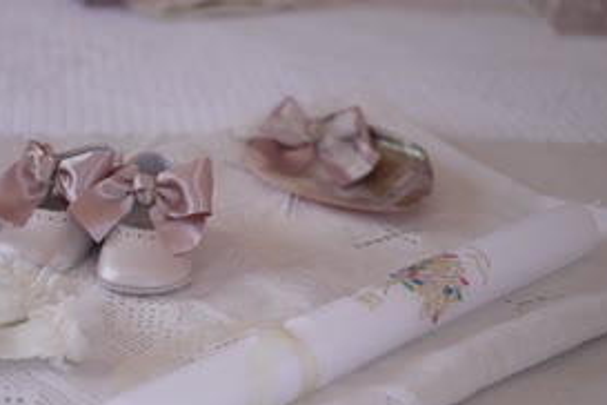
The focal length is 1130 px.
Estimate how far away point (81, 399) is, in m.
0.555
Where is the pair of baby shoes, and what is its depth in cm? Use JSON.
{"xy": [103, 214], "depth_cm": 64.2}
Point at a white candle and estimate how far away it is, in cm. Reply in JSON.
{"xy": [332, 339], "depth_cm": 56.6}
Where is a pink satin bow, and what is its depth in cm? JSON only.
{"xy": [158, 199], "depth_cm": 65.1}
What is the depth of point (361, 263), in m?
0.689
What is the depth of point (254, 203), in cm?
75.4
